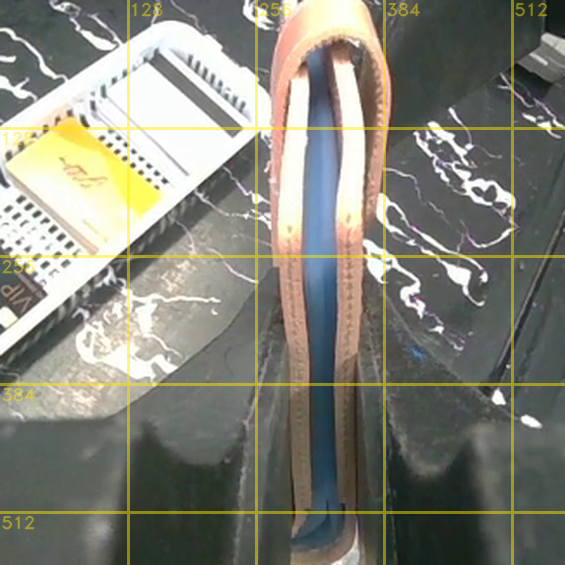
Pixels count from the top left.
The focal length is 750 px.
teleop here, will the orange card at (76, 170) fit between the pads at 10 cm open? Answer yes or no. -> yes
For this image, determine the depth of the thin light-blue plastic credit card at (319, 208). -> Estimated at 10.7 cm.
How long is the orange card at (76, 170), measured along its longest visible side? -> About 8.3 cm, I think.
